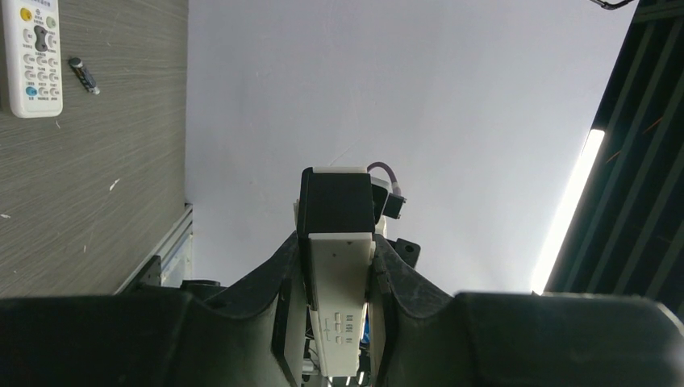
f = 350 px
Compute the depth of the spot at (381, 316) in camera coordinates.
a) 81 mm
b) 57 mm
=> a) 81 mm
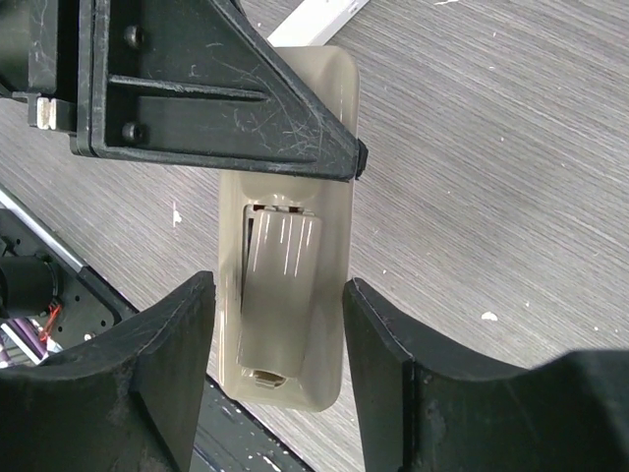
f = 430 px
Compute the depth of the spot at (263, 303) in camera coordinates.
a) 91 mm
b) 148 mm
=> b) 148 mm
